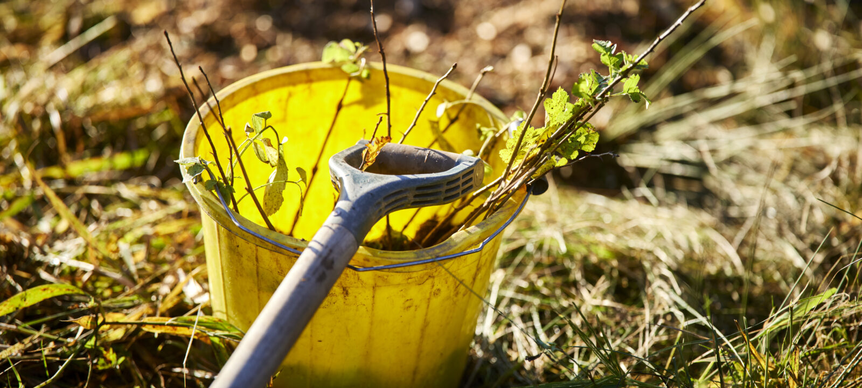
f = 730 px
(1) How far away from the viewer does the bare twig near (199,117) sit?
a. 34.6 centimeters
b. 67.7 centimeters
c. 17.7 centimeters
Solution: b
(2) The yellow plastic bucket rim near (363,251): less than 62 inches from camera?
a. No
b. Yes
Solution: b
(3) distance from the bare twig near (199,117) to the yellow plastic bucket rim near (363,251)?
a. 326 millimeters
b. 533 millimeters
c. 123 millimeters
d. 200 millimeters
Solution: d
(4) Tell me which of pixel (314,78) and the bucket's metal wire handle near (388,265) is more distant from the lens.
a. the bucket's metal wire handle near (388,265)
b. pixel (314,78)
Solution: b
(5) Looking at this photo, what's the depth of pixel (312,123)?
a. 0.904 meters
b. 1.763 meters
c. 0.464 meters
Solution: a
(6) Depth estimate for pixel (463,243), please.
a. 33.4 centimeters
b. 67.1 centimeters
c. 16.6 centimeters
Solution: b
